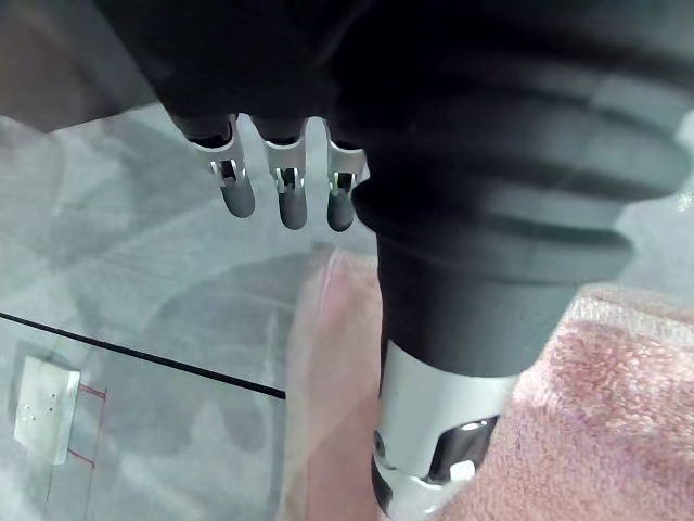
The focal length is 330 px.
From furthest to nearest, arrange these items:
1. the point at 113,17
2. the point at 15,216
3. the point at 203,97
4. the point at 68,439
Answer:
1. the point at 15,216
2. the point at 68,439
3. the point at 203,97
4. the point at 113,17

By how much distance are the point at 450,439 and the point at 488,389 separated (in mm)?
13

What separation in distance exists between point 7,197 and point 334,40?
498mm

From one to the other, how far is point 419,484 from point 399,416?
2.4 cm

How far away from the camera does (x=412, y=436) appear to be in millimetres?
67

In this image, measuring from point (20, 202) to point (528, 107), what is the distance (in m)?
0.493

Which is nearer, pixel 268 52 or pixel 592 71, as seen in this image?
pixel 592 71

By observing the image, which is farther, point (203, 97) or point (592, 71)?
point (203, 97)

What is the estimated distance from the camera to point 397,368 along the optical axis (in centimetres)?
6.5

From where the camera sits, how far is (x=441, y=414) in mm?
61

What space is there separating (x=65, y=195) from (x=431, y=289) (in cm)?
39.7

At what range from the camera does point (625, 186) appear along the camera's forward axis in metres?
0.049

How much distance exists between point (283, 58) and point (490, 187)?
0.047m

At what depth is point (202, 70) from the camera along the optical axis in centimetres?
7.2

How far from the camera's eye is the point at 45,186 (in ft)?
1.084

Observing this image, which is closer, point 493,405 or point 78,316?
point 493,405

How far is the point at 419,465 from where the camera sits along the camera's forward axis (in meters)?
0.072

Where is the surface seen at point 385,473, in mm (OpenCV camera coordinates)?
(7, 51, 82)

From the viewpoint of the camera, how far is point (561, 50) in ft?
0.138

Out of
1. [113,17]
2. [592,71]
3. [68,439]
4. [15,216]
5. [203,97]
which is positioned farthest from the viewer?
[15,216]

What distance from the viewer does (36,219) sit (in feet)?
1.079

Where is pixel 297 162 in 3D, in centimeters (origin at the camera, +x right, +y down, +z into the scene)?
(-2.6, -4.9, 14.7)

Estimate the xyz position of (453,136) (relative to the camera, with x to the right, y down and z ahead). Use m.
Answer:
(0.014, -0.020, 0.048)
